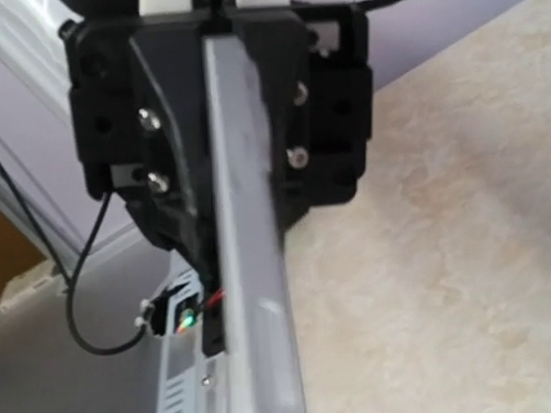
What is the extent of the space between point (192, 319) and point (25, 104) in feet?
1.083

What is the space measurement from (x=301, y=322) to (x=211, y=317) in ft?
0.293

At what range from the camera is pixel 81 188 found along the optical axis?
0.781 m

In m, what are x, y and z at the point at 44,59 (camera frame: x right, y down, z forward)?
(-0.168, -0.107, 0.454)

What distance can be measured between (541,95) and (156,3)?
0.405 m

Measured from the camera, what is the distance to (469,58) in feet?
2.083

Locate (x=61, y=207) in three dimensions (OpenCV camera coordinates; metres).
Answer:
(-0.268, 0.003, 0.795)

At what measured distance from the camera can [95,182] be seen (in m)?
0.222

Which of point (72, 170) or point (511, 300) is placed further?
point (72, 170)

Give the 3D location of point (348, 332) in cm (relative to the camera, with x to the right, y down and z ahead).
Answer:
(5.1, 8.9, 45.9)

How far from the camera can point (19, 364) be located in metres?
0.704

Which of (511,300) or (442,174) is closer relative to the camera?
(511,300)

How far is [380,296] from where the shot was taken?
0.466 m

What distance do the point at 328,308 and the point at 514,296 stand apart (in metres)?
0.145

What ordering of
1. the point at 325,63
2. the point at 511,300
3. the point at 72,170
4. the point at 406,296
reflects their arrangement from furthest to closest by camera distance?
the point at 72,170 > the point at 406,296 > the point at 511,300 > the point at 325,63

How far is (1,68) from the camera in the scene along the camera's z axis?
2.257 ft

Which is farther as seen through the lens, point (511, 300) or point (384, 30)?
point (384, 30)

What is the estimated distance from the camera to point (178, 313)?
1.985ft

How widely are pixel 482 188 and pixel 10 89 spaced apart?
20.35 inches

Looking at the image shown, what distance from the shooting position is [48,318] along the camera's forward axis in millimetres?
751

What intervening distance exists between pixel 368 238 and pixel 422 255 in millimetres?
60

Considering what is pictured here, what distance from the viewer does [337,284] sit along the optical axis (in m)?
0.504

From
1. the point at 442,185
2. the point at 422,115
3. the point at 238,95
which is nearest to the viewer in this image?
the point at 238,95
